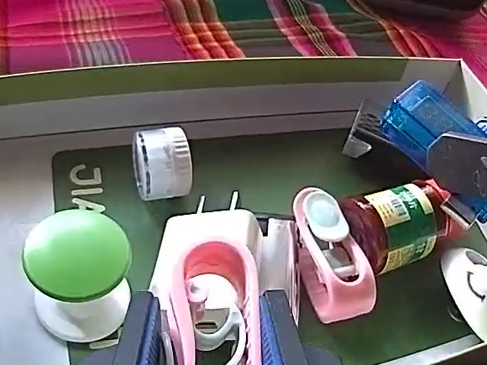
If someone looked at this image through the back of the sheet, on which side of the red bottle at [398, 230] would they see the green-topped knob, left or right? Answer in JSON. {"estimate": "right"}
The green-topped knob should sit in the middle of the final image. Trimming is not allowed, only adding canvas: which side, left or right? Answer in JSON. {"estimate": "left"}
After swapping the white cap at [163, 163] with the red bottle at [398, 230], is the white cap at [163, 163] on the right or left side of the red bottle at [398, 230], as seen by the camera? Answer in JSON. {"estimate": "right"}
